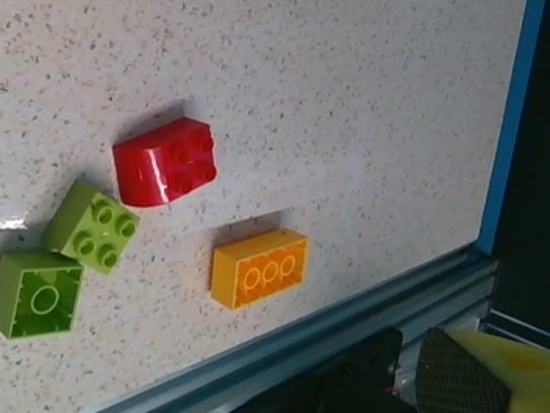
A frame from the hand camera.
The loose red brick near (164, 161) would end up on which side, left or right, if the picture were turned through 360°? Left.
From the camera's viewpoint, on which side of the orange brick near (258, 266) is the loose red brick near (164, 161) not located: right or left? Right.
